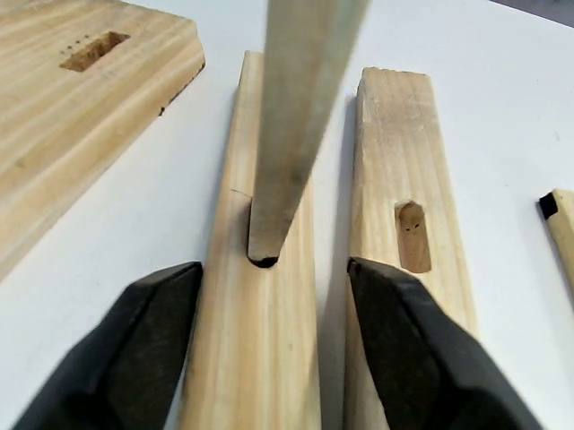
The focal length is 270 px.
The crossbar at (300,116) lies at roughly 0.045 m from the camera.
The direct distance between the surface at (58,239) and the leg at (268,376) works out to 0.106 m.
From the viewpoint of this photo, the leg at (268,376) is 0.079 m away.
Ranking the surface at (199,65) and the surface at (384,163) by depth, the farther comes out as the surface at (199,65).
